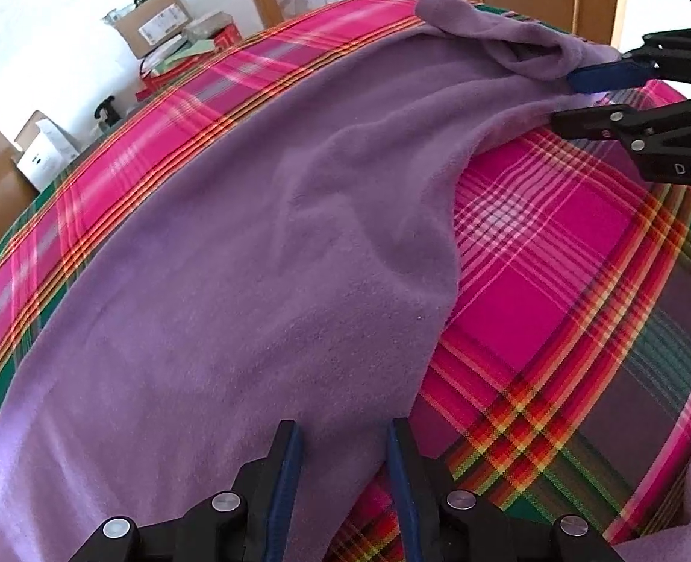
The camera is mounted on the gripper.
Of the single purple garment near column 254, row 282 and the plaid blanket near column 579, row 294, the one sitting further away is the single purple garment.
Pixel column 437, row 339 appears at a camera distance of 133 mm.
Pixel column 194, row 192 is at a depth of 190 mm.
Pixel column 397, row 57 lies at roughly 220 mm from the camera.
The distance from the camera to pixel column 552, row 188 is 160 mm.
